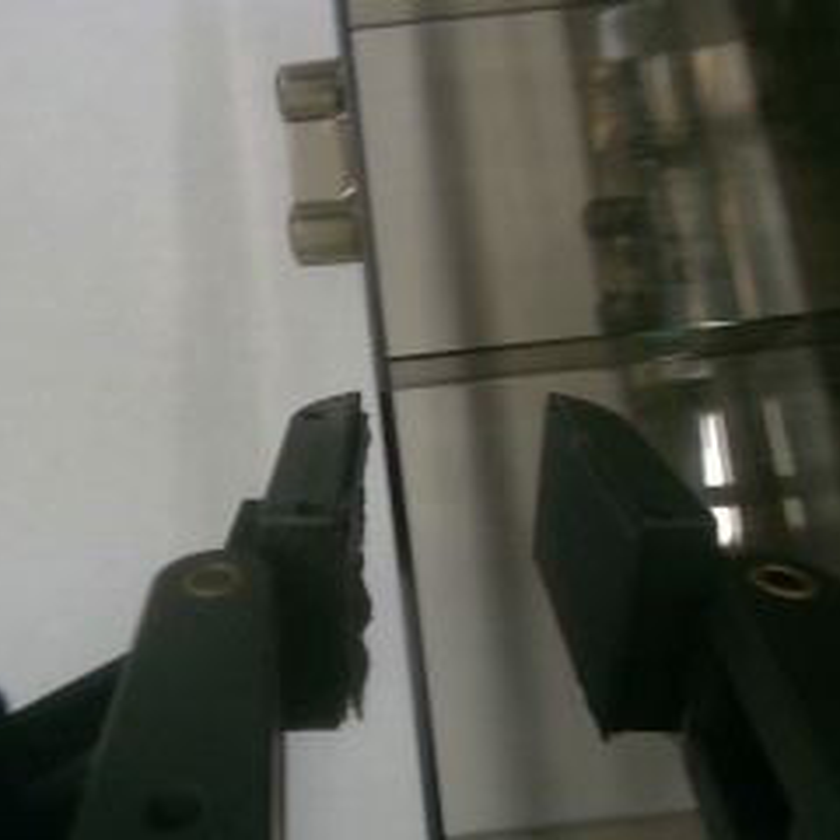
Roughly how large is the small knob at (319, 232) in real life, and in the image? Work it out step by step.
Real span ~ 1.0 cm
Opposite edges: (293, 236), (359, 228)
Span in pixels = sqrt((359 - 293)**2 + (236 - 228)**2) = 66 px
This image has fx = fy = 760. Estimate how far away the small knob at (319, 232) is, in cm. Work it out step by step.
Distance = focal length * real span / span in pixels = 760 * 1.0 / 66 = 11.5 cm
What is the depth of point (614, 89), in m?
0.210
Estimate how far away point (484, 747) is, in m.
0.182
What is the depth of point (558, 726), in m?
0.183
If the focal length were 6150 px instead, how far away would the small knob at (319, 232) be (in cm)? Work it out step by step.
Distance = focal length * real span / span in pixels = 6150 * 1.0 / 66 = 93.2 cm
